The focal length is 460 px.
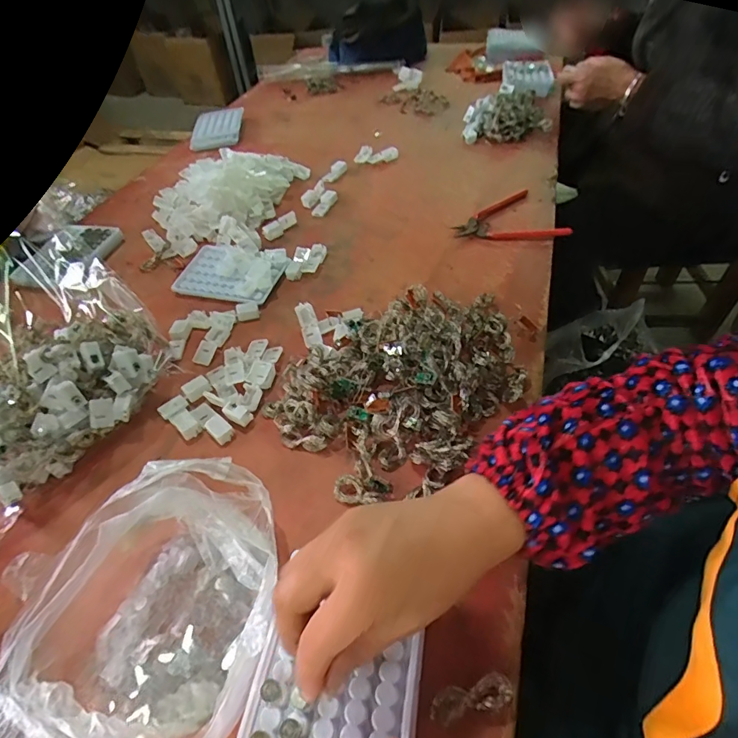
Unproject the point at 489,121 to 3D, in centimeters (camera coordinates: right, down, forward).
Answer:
(20.4, -41.9, 77.7)

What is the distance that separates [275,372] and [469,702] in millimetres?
331

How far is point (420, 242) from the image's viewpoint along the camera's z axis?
2.000ft

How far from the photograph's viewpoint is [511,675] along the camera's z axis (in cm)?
29.5

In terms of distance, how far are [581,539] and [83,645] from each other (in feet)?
1.129

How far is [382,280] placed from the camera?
1.866 feet

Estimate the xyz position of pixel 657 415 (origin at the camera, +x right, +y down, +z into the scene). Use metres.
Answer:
(0.180, 0.029, 0.286)

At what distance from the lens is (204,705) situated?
0.291 meters

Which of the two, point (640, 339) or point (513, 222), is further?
point (640, 339)

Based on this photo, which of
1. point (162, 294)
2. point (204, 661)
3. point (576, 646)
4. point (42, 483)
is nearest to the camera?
point (204, 661)

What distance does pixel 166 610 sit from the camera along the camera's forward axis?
0.336 metres

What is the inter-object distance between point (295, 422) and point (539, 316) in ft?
0.943

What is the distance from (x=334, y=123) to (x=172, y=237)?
0.399 metres

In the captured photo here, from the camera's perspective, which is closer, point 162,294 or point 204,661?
point 204,661

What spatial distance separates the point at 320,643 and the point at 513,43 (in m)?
1.261

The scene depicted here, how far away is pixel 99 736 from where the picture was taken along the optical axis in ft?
0.797

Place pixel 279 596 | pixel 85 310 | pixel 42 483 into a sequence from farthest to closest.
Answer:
pixel 85 310, pixel 42 483, pixel 279 596

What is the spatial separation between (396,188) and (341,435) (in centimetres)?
43.3

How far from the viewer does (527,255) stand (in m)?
0.579

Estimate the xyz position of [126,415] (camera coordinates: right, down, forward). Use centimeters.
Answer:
(-22.8, 4.3, 43.1)

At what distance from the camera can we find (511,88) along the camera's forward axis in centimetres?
78.7

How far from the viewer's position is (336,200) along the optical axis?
2.270 feet
